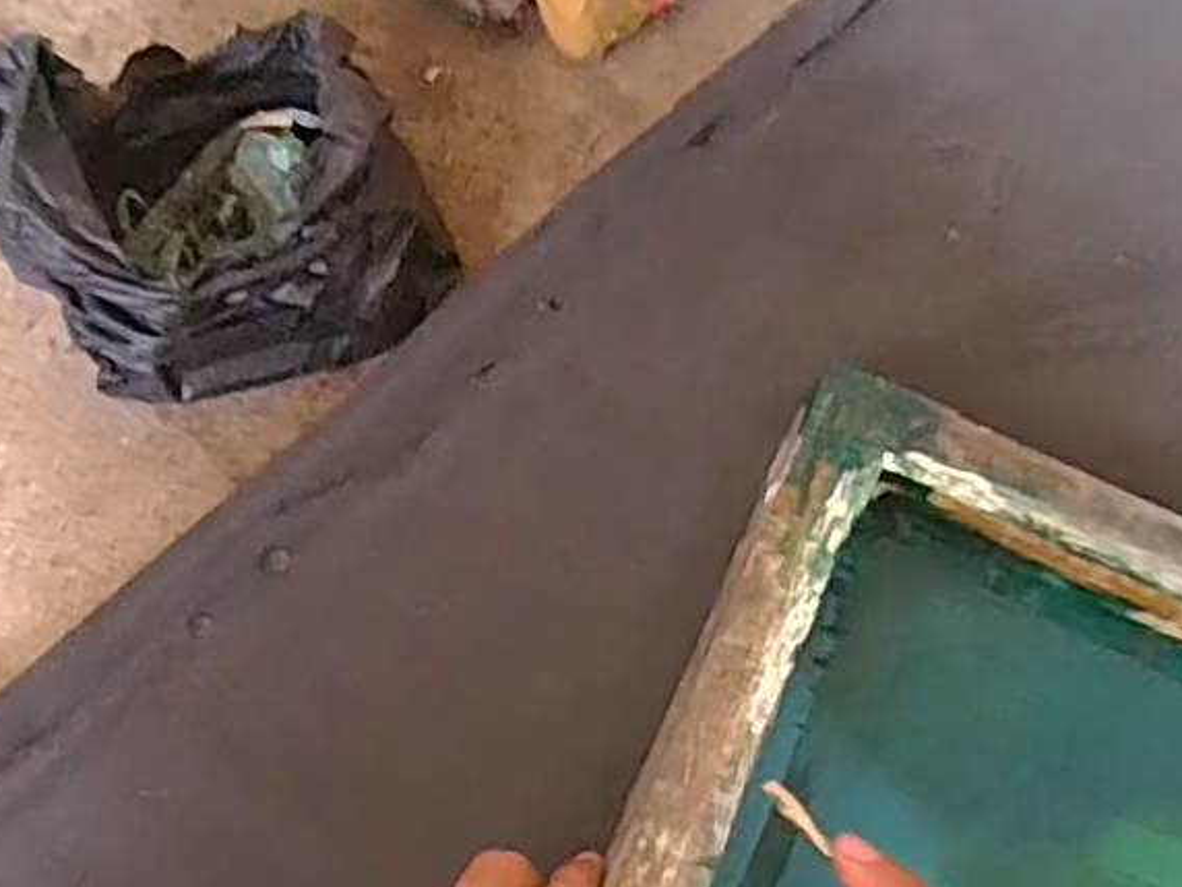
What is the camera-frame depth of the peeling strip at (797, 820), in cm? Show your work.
Edges: (761, 784), (832, 855)
Physical size parallel to the image plane ≈ 3.3 cm
Size in pixels = √((832 - 761)² + (855 - 784)²) = 100 px
Focal length ≈ 1180 px
Depth = focal length × physical size / size in pixels = 1180 × 3.3 / 100 = 38.9 cm
